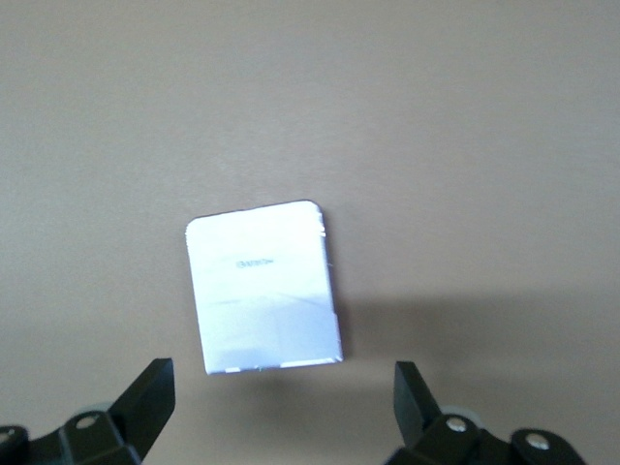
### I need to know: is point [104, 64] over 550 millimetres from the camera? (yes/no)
no

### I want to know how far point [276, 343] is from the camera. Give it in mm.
roughly 190 millimetres

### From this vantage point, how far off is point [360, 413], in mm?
roughly 203 millimetres

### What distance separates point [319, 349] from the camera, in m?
roughly 0.188 metres

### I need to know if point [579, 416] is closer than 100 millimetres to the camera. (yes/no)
no

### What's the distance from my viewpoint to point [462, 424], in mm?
roughly 103 millimetres

